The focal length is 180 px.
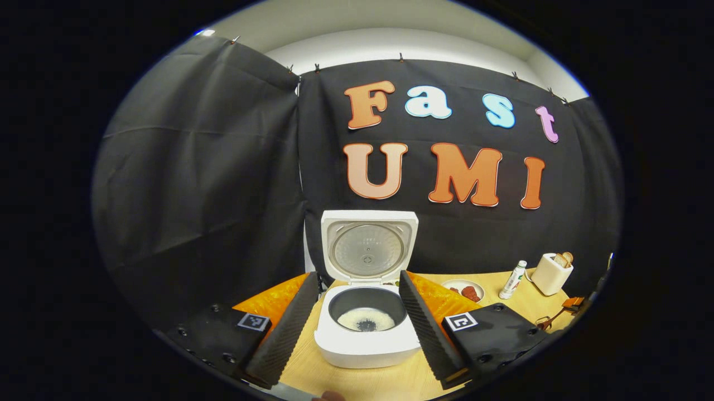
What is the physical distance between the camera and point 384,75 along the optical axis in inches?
29.75

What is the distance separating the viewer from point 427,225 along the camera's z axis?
83.0cm

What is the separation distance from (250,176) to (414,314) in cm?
78.0

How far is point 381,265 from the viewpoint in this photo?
0.473 m

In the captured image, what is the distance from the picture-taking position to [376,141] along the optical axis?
0.847m

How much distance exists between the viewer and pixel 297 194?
1.011 metres

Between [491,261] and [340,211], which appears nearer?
[340,211]

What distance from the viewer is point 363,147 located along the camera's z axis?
881mm

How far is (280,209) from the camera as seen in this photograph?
0.873m

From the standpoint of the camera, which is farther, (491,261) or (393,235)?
(491,261)

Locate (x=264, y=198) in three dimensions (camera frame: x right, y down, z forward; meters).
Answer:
(-0.440, -0.020, 0.757)

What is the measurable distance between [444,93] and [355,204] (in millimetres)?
849

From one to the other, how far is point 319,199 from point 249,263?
58.3cm

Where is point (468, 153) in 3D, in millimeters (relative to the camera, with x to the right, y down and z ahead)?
(523, -263, 696)

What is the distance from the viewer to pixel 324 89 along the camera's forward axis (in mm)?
901

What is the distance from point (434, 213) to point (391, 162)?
1.150 ft

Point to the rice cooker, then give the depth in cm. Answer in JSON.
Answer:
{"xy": [365, 328], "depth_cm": 39.2}

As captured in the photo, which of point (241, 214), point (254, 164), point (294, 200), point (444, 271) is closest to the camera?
point (241, 214)
